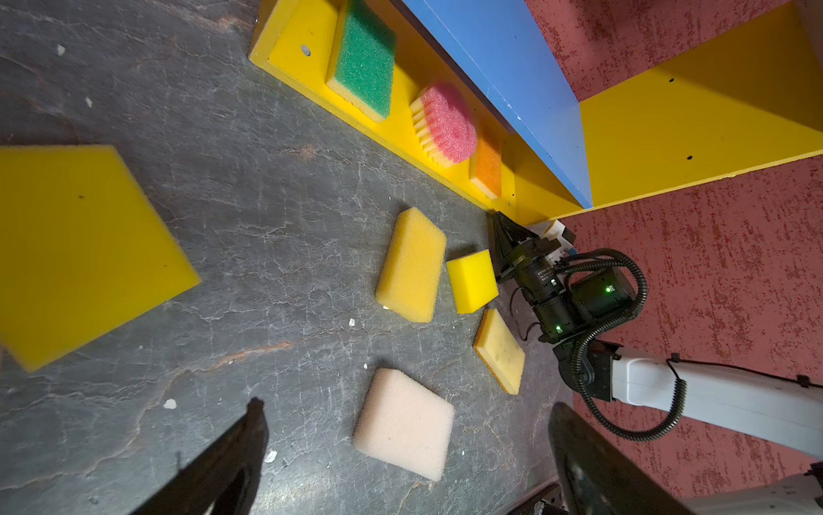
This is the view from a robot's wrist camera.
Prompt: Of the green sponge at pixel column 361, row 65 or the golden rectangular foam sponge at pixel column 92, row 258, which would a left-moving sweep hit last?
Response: the golden rectangular foam sponge

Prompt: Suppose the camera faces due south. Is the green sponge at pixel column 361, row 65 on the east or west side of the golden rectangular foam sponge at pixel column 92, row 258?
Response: west

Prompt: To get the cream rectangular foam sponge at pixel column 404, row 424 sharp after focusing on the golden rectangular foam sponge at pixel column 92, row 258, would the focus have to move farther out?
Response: yes

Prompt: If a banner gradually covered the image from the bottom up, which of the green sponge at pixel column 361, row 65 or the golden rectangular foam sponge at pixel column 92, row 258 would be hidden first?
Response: the golden rectangular foam sponge

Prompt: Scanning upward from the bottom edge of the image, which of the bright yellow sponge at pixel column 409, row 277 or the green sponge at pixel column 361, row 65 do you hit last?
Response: the green sponge

